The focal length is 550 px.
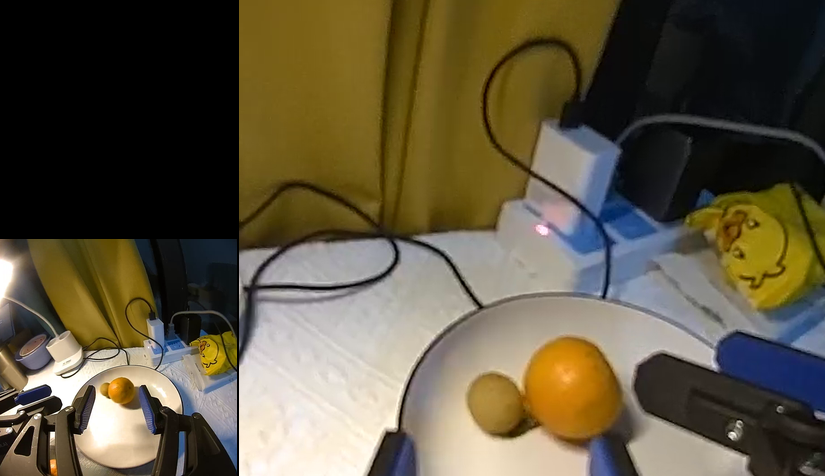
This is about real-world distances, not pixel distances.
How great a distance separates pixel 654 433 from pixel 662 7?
30.1 cm

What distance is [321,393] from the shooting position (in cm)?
22.2

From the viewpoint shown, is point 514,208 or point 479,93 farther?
point 514,208

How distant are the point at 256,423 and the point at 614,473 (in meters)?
0.168

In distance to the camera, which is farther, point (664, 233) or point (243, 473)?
point (664, 233)

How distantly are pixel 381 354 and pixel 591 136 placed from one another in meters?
0.172

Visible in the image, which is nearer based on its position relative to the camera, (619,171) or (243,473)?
(243,473)

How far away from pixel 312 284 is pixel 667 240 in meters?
0.225

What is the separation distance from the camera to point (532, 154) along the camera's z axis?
1.088 ft

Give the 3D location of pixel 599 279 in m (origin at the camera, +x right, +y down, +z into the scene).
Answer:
(0.040, 0.024, 0.323)

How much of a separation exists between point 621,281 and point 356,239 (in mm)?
166

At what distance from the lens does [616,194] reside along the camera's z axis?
0.390 m

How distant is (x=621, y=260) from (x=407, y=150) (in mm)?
143

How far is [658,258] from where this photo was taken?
0.358 meters

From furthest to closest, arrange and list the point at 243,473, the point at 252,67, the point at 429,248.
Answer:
the point at 429,248 → the point at 252,67 → the point at 243,473

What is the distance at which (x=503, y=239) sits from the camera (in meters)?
0.351

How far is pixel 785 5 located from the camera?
0.472 m

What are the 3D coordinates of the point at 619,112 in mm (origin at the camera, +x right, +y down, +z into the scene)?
(68, -98, 415)

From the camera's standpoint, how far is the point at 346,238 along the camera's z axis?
1.040 feet

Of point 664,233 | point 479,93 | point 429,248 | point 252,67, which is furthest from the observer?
point 664,233

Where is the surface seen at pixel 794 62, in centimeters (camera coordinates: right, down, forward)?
(28.2, -19.7, 52.7)

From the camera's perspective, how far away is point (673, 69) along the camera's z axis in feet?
1.573

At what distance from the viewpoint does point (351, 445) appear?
205 millimetres
